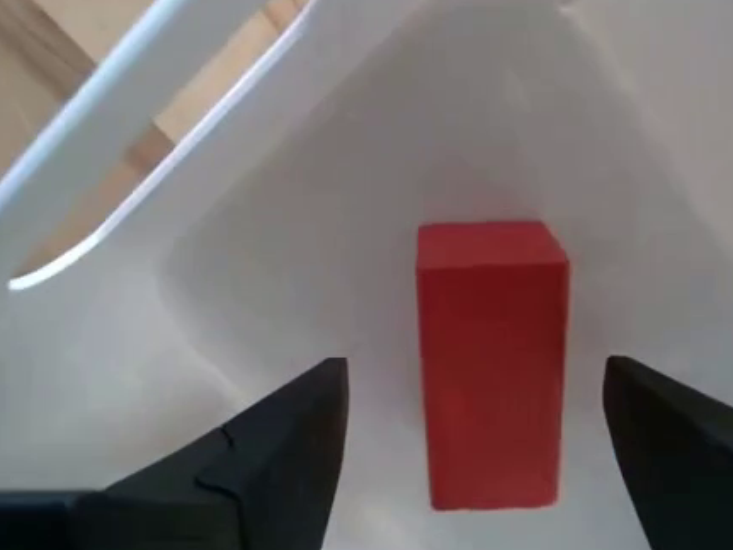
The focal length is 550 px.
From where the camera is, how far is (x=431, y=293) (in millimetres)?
104

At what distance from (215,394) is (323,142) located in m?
0.077

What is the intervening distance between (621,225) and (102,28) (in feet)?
0.415

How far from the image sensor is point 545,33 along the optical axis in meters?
0.117

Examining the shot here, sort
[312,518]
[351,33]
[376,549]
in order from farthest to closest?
[376,549] > [351,33] > [312,518]

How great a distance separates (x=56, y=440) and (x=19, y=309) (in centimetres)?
4.2

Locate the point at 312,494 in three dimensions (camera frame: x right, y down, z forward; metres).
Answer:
(-0.008, 0.033, 0.084)

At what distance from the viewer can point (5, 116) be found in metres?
0.137

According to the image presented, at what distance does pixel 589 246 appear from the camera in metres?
0.132

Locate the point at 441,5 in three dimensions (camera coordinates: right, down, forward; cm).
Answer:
(1.6, -5.7, 11.7)

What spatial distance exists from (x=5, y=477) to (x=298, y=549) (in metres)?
0.139

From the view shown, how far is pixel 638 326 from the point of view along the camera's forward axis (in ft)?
0.455

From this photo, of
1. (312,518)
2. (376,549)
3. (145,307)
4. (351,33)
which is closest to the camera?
(312,518)

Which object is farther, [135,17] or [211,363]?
[211,363]

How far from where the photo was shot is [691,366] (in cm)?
14.2

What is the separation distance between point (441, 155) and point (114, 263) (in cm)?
8.7

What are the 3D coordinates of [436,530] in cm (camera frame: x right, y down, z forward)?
(2.2, 8.1, 17.2)

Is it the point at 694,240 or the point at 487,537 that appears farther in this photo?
the point at 487,537

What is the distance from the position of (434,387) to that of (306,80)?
73 millimetres

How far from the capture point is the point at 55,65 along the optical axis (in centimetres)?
13.2

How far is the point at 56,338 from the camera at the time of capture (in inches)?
6.23

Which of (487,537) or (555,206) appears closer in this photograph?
(555,206)

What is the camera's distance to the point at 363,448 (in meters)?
0.162
